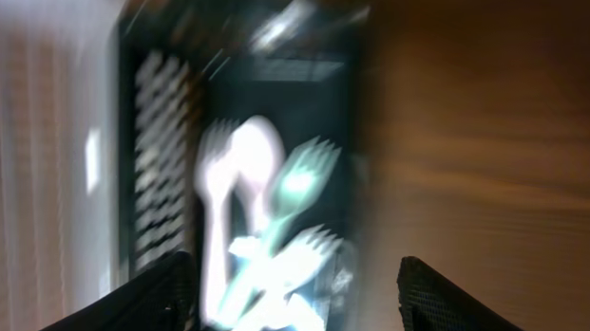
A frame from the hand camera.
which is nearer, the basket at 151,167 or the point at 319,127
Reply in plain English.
The basket at 151,167 is closest.
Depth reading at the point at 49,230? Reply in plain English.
10.9 inches, roughly.
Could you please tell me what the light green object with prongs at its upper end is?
It looks like a fork.
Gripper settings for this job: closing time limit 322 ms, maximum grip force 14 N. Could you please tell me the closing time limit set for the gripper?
322 ms
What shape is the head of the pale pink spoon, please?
It is rounded, roughly oval.
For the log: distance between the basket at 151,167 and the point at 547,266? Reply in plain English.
10.9 inches or so.
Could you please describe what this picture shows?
A blurry view from above shows a dark container holding pale and green utensils, beside a brown surface, with two black gripper tips at the bottom edge.
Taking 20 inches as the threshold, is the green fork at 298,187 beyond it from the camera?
no
